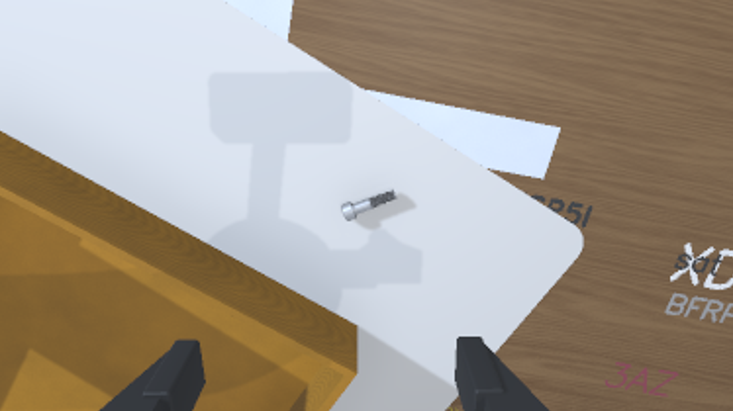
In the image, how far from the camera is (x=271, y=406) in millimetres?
281

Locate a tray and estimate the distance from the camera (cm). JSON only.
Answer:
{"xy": [44, 345], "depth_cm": 26.4}

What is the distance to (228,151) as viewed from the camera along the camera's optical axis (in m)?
0.23

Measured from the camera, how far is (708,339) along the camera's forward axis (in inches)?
10.84

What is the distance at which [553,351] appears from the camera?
0.28m

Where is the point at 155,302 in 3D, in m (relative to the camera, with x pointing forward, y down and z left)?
(0.256, 0.054, 0.118)

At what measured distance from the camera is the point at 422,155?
235 millimetres

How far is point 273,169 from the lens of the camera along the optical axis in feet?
0.77

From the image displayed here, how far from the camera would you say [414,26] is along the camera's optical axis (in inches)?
8.49

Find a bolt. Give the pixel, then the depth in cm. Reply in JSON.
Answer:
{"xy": [365, 204], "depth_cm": 23.5}

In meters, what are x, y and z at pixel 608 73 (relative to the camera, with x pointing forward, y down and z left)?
(0.225, -0.062, -0.113)

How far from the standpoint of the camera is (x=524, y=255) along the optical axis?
25.5 centimetres
